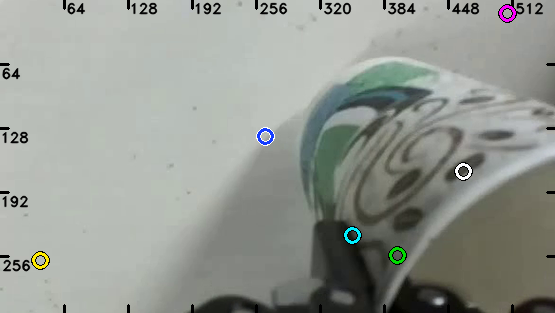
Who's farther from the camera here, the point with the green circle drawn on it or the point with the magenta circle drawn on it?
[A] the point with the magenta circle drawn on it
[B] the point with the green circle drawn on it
A
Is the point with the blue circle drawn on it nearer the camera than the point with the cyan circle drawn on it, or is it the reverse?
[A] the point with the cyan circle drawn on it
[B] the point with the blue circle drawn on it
A
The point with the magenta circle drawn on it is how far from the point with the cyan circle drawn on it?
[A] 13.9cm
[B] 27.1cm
A
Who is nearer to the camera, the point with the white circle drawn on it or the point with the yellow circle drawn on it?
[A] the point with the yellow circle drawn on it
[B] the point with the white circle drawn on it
B
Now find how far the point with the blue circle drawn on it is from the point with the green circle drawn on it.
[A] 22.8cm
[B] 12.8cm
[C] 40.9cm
B
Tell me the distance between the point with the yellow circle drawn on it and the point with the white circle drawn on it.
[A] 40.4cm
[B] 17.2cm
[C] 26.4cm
B
